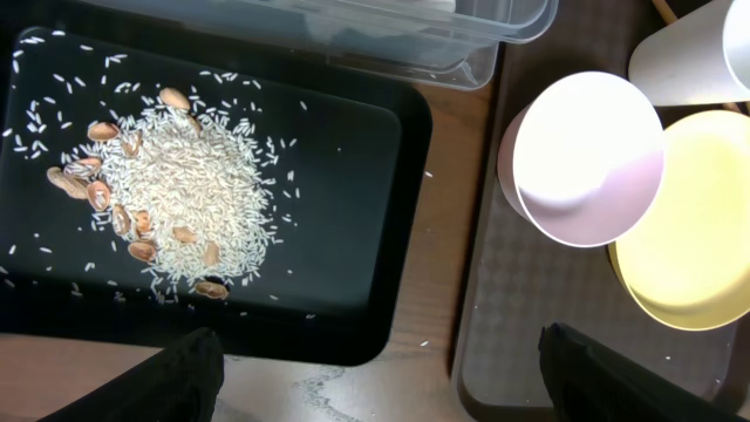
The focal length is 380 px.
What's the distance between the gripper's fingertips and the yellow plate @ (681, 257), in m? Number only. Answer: 0.360
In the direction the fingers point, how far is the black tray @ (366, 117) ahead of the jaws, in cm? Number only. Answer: 20.5
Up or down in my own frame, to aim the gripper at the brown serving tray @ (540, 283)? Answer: down
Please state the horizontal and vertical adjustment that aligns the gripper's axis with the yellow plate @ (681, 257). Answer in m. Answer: right by 0.269 and down by 0.111
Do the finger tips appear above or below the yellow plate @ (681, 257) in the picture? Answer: below
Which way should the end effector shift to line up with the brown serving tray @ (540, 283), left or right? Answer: right
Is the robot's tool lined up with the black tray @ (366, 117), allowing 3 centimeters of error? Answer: yes
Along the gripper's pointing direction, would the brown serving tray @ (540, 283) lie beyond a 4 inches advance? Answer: yes
